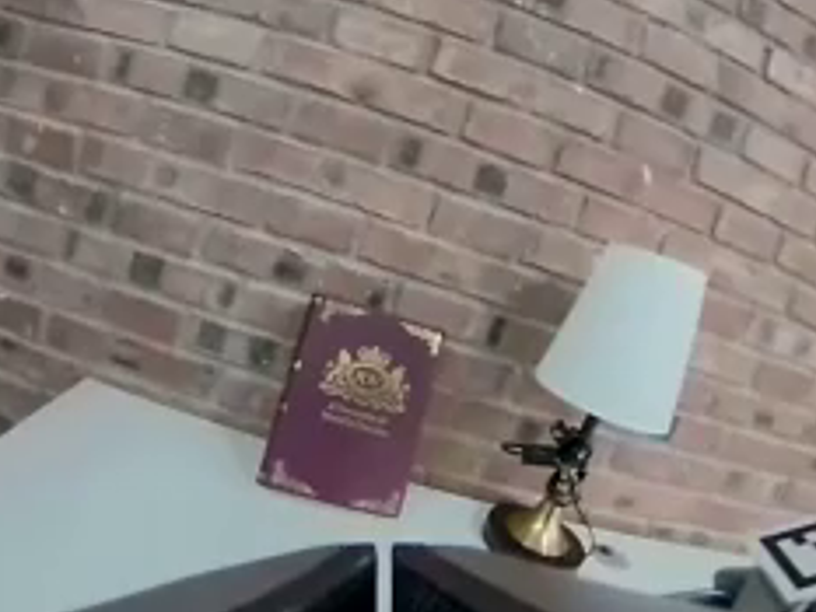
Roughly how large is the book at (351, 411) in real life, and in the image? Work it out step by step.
Actual span ≈ 21.7 cm
Edge pixels: (327, 503), (377, 313)
Span in the image = √((377 − 327)² + (503 − 313)²) = 196 px
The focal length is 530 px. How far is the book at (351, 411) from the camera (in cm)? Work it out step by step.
Distance from the camera = focal length × actual span ÷ span in the image = 530 × 21.7 ÷ 196 = 58.7 cm
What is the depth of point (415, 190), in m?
0.62
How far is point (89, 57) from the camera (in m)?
0.58
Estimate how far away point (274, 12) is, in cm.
57.6
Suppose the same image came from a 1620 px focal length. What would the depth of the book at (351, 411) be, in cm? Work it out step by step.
Distance from the camera = focal length × actual span ÷ span in the image = 1620 × 21.7 ÷ 196 = 179.4 cm
